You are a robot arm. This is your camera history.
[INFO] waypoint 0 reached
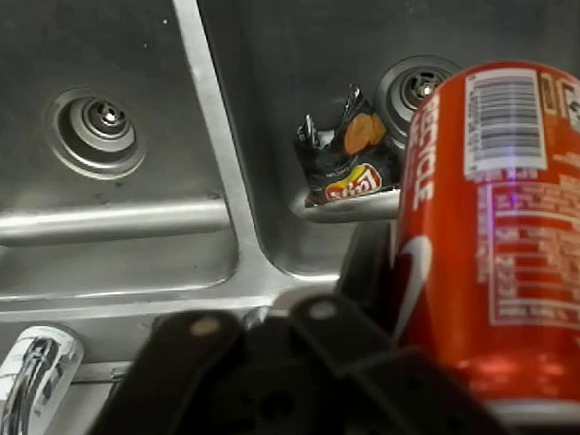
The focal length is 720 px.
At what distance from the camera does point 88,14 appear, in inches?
Approximately 30.4 inches.
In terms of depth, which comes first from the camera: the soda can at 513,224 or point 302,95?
The soda can at 513,224 is the nearer one.
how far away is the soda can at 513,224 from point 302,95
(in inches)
Looks like 26.3 inches.
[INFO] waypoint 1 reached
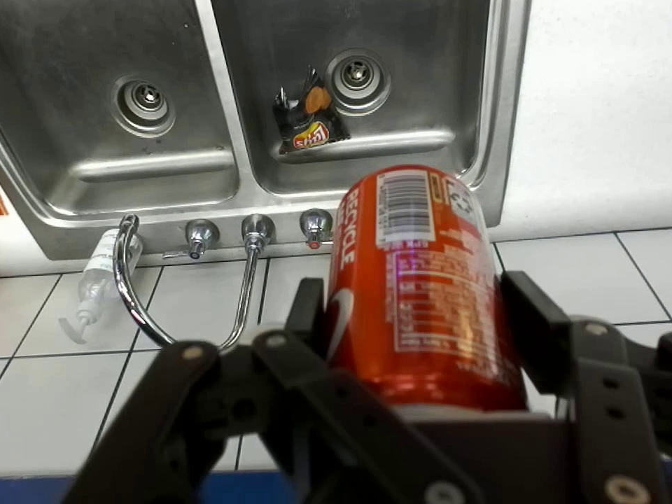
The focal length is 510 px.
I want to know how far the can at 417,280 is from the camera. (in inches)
Approximately 5.4 inches.
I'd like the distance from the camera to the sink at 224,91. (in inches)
It's about 29.1 inches away.
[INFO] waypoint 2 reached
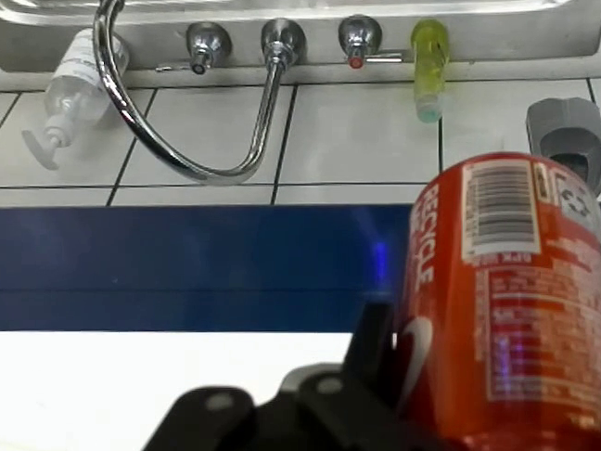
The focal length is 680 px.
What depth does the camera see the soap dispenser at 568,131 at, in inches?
The camera is 26.3 inches from the soap dispenser at 568,131.
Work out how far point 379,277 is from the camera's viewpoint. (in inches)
11.4 inches.
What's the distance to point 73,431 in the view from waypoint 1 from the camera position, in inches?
Depth: 27.7 inches.
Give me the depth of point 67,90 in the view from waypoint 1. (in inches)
About 33.8 inches.
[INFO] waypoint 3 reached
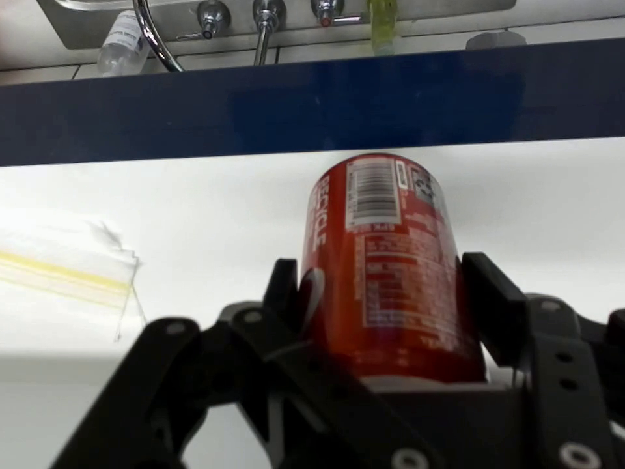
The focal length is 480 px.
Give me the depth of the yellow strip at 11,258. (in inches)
I'd say 12.0 inches.
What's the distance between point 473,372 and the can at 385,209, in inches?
I'd say 2.2 inches.
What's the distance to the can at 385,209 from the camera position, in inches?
Approximately 6.1 inches.
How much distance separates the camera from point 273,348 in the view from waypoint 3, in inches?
Depth: 4.1 inches.
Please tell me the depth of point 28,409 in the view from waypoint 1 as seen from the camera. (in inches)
Roughly 29.2 inches.
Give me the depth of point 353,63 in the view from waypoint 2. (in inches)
Depth: 34.1 inches.
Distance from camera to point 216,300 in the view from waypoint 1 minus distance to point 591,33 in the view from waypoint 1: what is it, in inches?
7.7 inches more distance.
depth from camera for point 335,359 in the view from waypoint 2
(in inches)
I'd say 11.2 inches.
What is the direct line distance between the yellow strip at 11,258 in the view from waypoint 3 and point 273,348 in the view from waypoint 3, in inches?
About 10.9 inches, straight-line.
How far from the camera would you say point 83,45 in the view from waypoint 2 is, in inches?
Estimated at 36.5 inches.
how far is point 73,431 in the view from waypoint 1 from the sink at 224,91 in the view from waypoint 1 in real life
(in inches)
Around 20.8 inches.
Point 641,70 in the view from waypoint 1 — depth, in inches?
28.3 inches, roughly.
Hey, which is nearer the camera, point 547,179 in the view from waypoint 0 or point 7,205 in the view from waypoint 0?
Point 547,179 in the view from waypoint 0.
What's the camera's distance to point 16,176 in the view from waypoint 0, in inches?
Looks like 35.4 inches.
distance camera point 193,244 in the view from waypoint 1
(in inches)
Roughly 34.2 inches from the viewpoint.
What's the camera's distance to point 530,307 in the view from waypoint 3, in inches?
Roughly 4.8 inches from the viewpoint.
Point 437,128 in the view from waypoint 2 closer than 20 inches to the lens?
Nope.
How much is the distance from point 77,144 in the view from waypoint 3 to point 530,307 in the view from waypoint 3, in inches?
My estimate is 8.8 inches.
